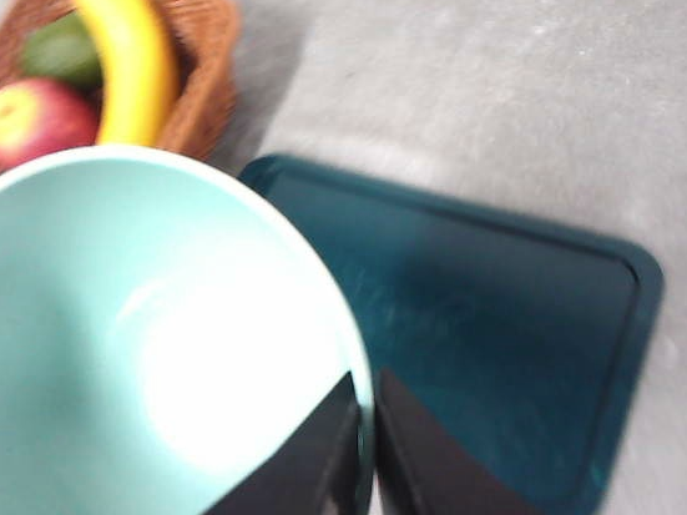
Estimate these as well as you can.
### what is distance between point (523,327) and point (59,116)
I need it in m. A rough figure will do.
0.31 m

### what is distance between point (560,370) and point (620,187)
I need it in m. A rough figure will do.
0.11 m

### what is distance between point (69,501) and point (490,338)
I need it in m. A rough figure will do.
0.22 m

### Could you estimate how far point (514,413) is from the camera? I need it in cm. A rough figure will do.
29 cm

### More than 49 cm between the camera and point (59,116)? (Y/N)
N

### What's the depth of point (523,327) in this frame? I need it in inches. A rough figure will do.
12 in

